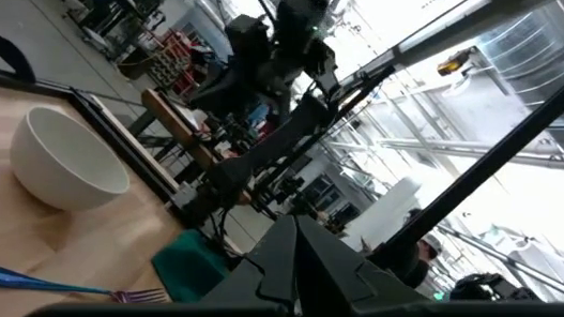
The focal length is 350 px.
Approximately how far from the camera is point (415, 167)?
15.786 ft

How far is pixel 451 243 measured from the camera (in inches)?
179.80

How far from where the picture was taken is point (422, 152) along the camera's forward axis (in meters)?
4.67

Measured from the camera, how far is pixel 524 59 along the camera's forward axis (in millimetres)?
2426

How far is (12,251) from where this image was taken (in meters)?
0.33

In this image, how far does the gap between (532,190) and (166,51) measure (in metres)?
4.76

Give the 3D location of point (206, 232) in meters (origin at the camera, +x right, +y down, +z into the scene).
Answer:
(-0.170, 0.167, 0.765)

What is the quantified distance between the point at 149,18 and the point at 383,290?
5498mm

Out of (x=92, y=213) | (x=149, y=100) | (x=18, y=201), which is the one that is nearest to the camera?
(x=18, y=201)

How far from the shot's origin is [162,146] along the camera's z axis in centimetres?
254.2

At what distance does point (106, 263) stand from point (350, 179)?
14.736 ft

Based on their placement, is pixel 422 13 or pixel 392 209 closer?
pixel 422 13

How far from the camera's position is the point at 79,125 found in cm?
51.4

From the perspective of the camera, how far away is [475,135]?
3923 millimetres

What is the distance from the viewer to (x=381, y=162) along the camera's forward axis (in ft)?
15.98

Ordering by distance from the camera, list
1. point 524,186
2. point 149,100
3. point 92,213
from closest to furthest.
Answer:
1. point 92,213
2. point 149,100
3. point 524,186

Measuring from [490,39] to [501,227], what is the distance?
280.9 cm

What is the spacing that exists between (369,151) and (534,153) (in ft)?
6.27

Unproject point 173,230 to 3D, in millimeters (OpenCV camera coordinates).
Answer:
(-216, 145, 680)

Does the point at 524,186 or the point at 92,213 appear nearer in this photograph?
the point at 92,213

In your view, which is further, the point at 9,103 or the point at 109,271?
the point at 9,103

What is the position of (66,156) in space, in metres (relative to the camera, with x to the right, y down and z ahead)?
(-0.320, -0.002, 0.502)

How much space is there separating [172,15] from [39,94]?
15.484 ft
